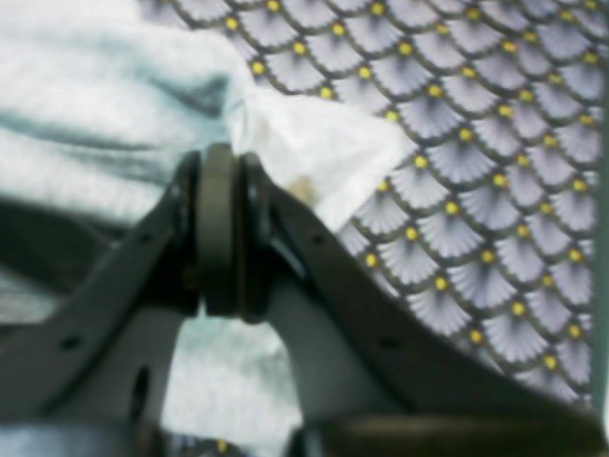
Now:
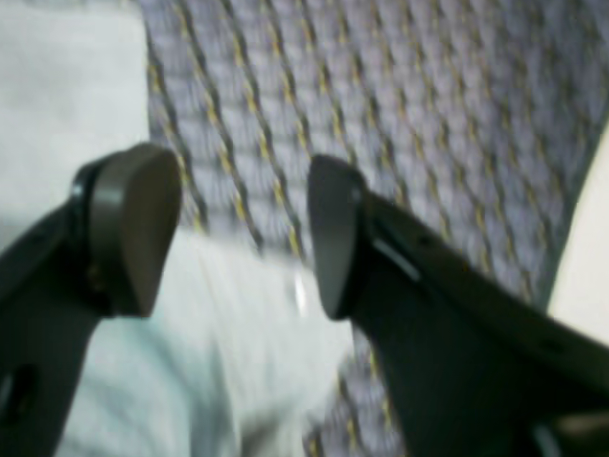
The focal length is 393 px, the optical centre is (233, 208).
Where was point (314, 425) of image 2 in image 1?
hidden
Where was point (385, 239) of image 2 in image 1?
on the gripper
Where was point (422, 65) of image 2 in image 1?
out of view
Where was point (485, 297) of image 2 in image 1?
on the gripper
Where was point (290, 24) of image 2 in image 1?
out of view
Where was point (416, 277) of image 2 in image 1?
on the gripper
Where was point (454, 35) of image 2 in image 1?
out of view
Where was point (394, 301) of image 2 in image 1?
on the gripper
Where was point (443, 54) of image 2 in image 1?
out of view
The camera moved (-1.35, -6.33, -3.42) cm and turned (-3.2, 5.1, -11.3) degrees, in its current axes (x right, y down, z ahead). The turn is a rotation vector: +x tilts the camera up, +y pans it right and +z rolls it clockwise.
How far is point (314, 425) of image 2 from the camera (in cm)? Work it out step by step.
Same point in image 1: hidden, so can't triangulate
Estimated depth ≈ 22.9 cm
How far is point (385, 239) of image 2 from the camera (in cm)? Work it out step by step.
Same point in image 1: it moves with the camera, so can't triangulate
Estimated depth ≈ 8.0 cm
